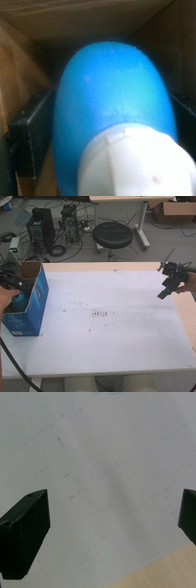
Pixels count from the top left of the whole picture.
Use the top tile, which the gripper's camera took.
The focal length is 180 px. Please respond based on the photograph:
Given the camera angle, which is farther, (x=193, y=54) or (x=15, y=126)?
(x=193, y=54)

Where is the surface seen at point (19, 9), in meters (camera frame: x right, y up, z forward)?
(-0.033, 0.037, 0.075)

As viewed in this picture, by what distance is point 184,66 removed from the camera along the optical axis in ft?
0.353

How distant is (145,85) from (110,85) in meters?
0.017

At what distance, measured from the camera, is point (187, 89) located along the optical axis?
90 millimetres

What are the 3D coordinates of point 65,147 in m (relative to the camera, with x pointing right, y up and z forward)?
(-0.014, -0.021, 0.076)

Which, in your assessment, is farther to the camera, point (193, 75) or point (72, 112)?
point (193, 75)

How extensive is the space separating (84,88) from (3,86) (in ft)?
0.111

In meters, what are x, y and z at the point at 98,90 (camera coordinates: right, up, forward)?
(0.000, 0.003, 0.079)

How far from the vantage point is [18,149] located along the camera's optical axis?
0.069m

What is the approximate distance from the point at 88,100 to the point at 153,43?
0.074 metres

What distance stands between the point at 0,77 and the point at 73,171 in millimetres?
49

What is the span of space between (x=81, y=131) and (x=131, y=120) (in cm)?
2.1

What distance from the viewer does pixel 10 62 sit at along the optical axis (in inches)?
3.60

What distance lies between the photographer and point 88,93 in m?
0.079

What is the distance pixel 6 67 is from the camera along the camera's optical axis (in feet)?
0.292

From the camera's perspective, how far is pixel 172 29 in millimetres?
112

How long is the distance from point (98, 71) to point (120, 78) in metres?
0.010

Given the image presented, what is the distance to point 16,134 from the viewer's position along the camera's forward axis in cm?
6.8

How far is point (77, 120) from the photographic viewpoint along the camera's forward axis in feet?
0.251
